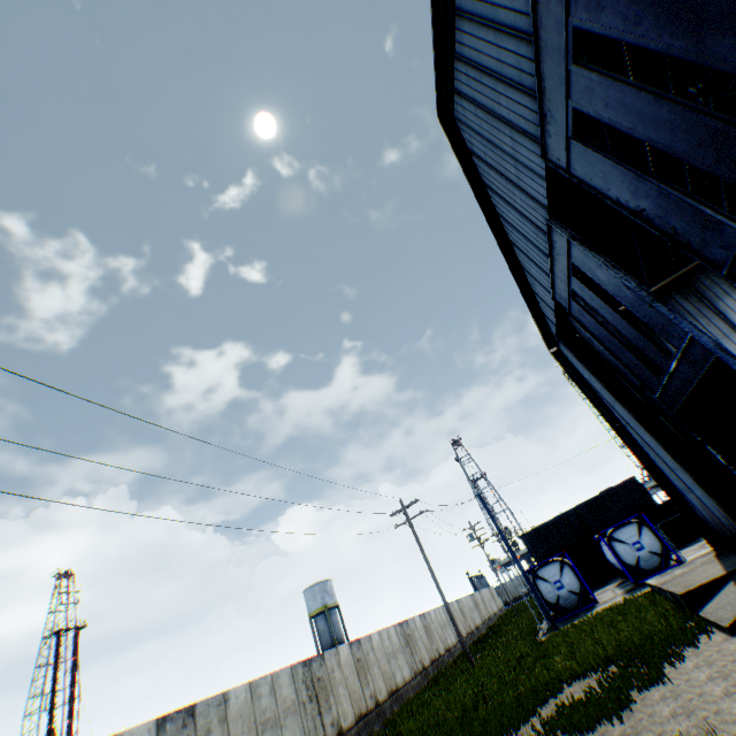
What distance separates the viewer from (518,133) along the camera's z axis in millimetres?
10945

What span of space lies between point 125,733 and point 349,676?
11.1 meters

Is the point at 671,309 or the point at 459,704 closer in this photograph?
the point at 671,309

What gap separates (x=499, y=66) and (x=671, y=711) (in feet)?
49.1

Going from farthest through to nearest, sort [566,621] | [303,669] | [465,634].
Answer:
1. [465,634]
2. [566,621]
3. [303,669]

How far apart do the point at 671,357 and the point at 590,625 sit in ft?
40.2

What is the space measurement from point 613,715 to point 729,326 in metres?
18.6

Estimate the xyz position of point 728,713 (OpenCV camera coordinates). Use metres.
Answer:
(5.93, 5.68, 6.05)

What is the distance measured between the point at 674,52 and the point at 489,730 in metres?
15.3

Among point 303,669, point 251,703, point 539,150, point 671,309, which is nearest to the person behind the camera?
point 671,309

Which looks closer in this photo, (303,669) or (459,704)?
(459,704)

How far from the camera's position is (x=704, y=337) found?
8797 millimetres

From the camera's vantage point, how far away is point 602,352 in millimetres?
16359

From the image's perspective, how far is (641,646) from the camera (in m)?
10.7

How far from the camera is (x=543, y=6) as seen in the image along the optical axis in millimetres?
7156

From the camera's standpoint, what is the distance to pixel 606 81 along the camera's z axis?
6.88 metres

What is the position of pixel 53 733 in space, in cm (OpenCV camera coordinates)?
(-4727, 5488, 5531)

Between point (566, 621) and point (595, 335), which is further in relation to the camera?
point (566, 621)

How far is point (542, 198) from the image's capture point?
1194 cm

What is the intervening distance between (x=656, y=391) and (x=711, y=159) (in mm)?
8826

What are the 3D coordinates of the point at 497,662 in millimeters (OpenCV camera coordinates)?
(6152, 14027, 17500)

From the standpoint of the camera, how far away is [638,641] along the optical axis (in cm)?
1074

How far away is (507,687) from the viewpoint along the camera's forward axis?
1339 cm
